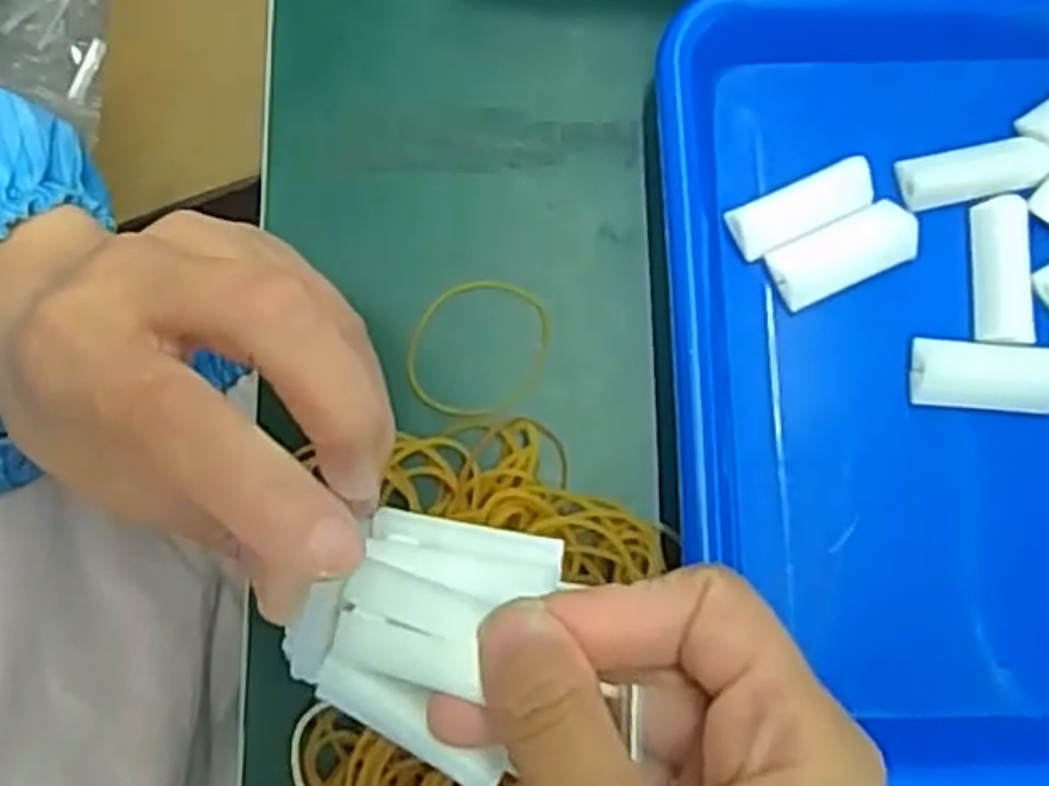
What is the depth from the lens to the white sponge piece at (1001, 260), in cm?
33.3
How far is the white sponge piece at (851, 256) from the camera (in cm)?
33.3
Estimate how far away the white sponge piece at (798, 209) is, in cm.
33.3
